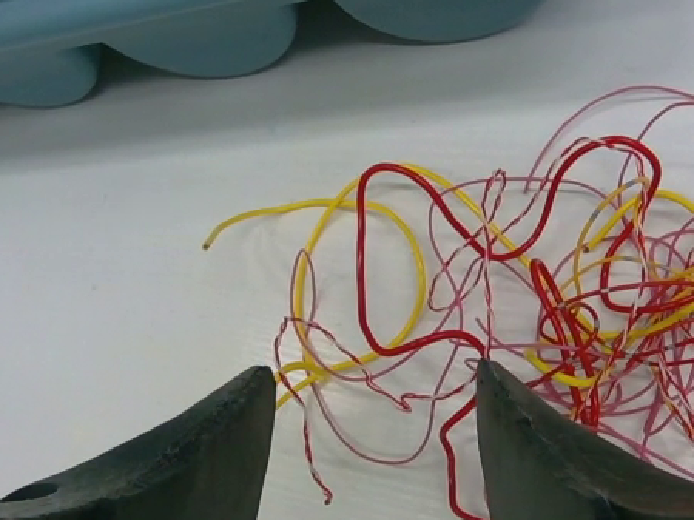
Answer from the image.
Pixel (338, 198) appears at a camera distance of 28.9 cm.
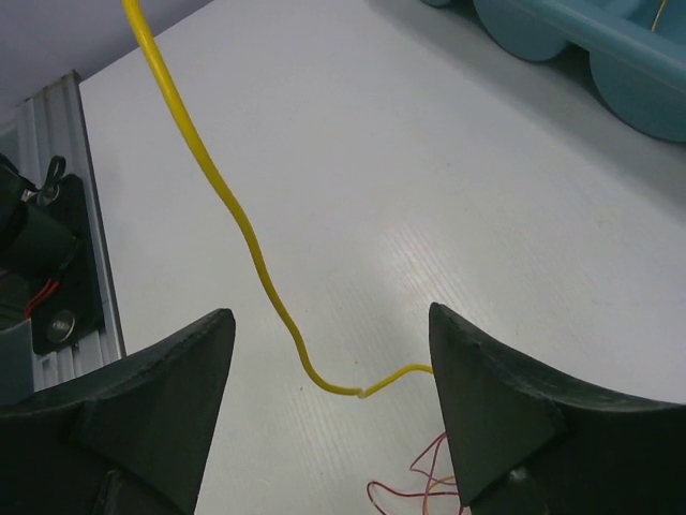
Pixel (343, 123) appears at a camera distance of 39.3 cm.
